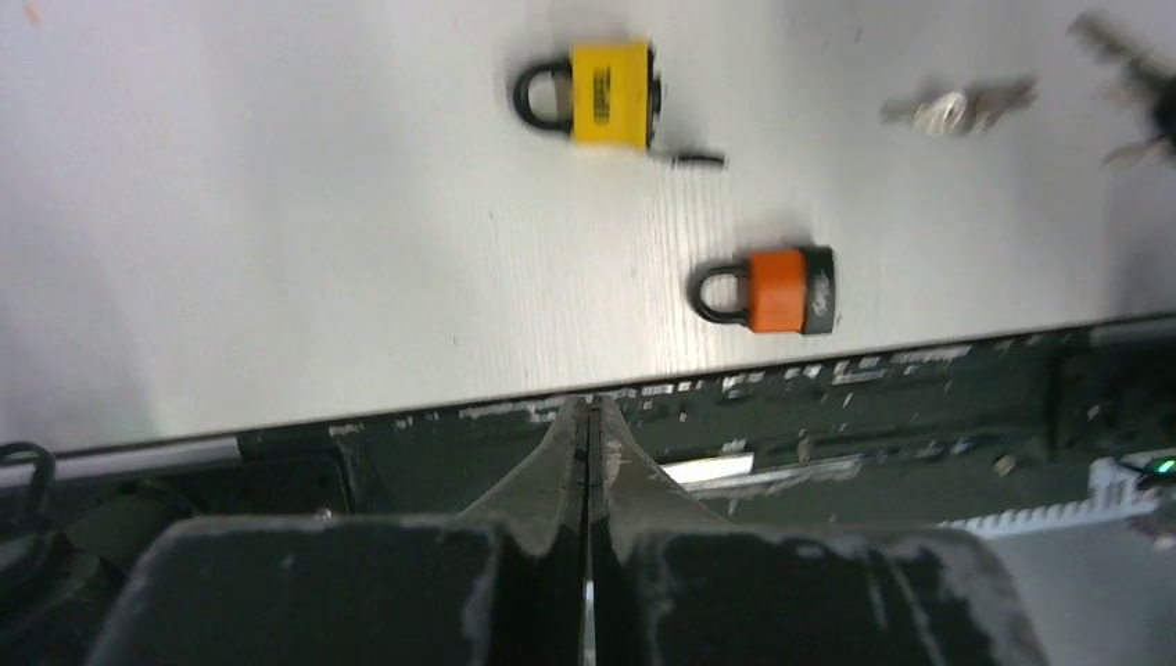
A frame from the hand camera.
Teleop here, how wide is the orange padlock at (789,280) so I can set the jaws?
0.041 m
How long is the orange padlock at (789,280) physically?
0.074 m
Is the orange padlock at (789,280) nearer the camera than the yellow OPEL padlock at (606,70), or is it the reverse?
the yellow OPEL padlock
